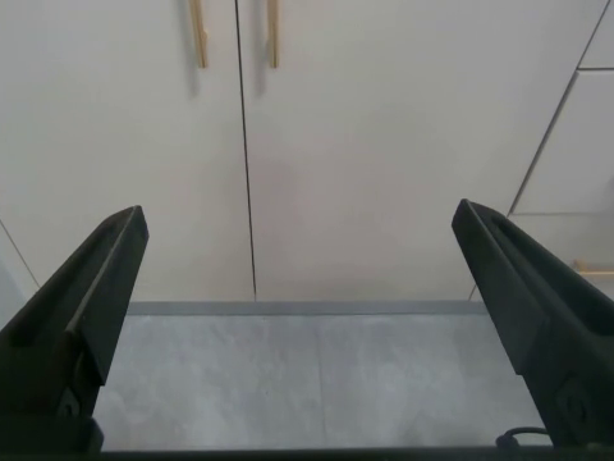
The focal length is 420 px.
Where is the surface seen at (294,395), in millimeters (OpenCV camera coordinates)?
(-23, 302, 740)

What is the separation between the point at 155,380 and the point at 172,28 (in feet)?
1.99

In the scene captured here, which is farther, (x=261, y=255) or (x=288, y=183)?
(x=261, y=255)

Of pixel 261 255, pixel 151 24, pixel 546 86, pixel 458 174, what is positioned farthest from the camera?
pixel 261 255

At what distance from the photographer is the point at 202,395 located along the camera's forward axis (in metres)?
0.73

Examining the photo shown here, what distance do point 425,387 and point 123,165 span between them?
2.119 feet

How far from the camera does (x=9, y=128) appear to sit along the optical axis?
19.96 inches

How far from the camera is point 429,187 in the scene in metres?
0.62

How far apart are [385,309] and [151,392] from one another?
492mm

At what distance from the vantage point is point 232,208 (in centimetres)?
61.9

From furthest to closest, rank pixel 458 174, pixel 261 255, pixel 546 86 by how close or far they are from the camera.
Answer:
1. pixel 261 255
2. pixel 458 174
3. pixel 546 86

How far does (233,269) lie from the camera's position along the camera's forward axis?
706 millimetres

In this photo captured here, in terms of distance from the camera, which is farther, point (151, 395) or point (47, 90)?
point (151, 395)

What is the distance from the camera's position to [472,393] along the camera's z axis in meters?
0.76

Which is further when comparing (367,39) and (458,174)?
(458,174)

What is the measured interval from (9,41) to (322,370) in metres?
0.70

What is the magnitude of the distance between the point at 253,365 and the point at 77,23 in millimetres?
621

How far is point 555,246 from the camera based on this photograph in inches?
28.25

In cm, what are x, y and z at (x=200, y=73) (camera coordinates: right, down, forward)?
(-12.9, -18.9, 48.5)

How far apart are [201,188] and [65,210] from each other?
0.717 ft

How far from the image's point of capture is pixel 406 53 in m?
0.49

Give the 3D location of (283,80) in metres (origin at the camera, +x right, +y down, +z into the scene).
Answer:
(-0.030, -0.183, 0.499)

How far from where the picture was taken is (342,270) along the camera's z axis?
72.4cm
